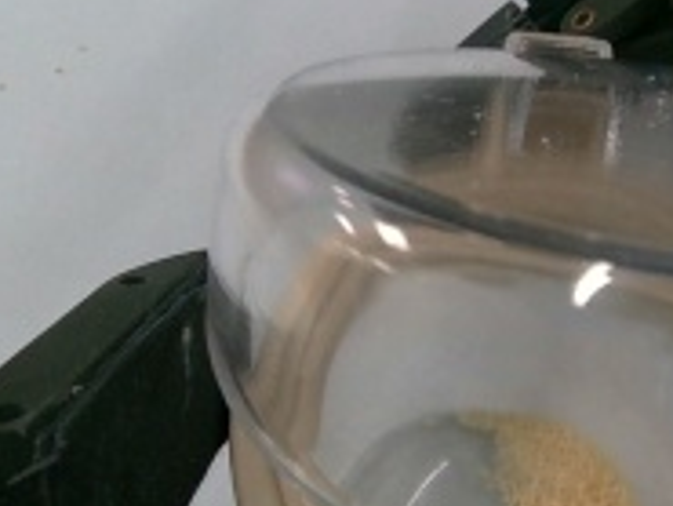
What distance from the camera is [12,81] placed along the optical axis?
0.255 m

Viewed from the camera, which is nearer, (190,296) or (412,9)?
(190,296)

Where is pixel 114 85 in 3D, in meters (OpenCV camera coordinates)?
(-0.064, -0.050, 0.254)

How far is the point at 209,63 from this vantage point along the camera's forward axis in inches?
10.22

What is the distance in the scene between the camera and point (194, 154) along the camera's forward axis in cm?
23.9

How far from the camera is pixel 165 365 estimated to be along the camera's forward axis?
0.086m

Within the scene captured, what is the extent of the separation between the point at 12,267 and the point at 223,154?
0.061 meters

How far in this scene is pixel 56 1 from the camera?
0.275 m

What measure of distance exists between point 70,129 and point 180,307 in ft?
0.554

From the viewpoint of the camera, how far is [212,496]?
181 mm

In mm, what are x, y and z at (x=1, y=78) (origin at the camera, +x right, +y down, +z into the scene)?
(-95, -51, 255)

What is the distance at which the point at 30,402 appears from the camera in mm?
73

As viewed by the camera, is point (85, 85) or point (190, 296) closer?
point (190, 296)

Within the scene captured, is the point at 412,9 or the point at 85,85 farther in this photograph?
the point at 412,9

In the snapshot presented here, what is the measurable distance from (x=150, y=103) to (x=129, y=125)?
1.0 centimetres

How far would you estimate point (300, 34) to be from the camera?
267 millimetres

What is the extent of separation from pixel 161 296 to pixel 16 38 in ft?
0.666
